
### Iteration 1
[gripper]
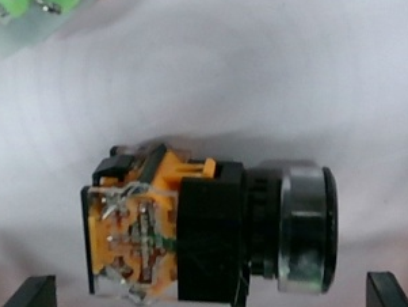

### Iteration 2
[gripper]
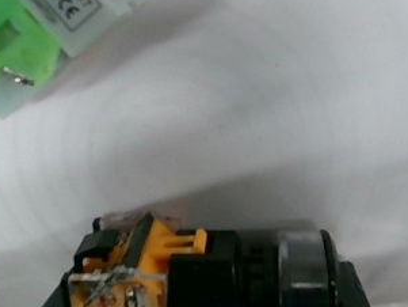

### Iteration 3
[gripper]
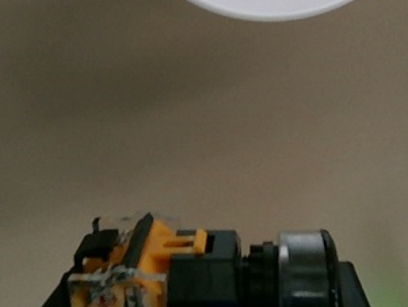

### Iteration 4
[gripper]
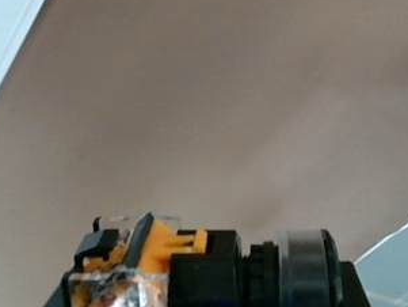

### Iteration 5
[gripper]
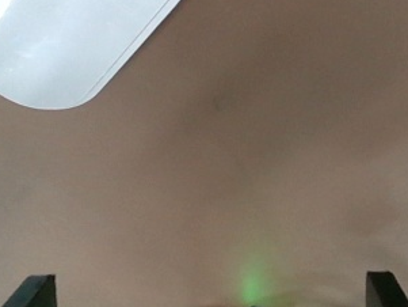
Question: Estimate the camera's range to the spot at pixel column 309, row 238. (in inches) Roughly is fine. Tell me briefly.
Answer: I'd say 30 in.

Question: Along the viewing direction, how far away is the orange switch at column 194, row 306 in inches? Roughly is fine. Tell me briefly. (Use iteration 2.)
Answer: That's 5 in.

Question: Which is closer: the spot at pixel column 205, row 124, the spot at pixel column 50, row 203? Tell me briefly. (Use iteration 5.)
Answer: Looks like the spot at pixel column 205, row 124.

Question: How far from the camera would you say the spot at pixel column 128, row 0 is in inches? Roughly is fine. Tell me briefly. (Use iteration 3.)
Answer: Looks like 12 in.

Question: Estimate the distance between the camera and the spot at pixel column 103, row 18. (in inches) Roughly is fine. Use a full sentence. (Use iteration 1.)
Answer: The camera is 6 in from the spot at pixel column 103, row 18.

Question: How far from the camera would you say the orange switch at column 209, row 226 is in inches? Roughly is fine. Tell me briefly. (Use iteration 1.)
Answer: I'd say 6 in.

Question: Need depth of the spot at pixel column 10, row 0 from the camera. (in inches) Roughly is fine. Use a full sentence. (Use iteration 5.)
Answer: The camera is 15 in from the spot at pixel column 10, row 0.

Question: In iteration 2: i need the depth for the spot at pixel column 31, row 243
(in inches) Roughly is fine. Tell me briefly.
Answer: Looks like 6 in.

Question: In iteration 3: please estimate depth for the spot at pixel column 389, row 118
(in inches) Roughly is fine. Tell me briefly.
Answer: Close to 15 in.

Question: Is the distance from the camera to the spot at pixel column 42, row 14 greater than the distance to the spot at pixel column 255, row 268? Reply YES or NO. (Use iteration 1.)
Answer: NO

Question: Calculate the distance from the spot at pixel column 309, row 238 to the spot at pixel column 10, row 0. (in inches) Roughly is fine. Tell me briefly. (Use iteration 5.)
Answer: I'd say 21 in.

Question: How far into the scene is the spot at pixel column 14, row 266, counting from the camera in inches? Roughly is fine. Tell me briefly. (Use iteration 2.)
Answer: Estimated at 6 in.

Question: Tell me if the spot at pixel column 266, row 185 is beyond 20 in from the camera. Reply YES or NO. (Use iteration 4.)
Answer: YES

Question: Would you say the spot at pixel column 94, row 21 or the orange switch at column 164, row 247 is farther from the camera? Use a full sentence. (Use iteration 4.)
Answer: The more distant is the spot at pixel column 94, row 21.

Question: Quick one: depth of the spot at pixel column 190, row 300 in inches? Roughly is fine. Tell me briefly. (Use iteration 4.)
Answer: Depth: 5 in.

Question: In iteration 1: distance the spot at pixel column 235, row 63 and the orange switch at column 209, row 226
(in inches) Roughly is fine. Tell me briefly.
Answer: I get 2 in.

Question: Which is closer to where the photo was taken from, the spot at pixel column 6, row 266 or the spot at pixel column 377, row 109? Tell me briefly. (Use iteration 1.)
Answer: The spot at pixel column 377, row 109.

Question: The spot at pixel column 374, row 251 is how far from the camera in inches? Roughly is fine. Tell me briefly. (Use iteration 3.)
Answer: Its depth is about 18 in.

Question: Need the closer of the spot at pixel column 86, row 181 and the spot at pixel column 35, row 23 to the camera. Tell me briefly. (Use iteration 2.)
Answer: Should be the spot at pixel column 35, row 23.

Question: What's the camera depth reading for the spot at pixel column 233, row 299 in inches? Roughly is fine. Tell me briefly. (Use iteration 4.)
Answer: About 5 in.

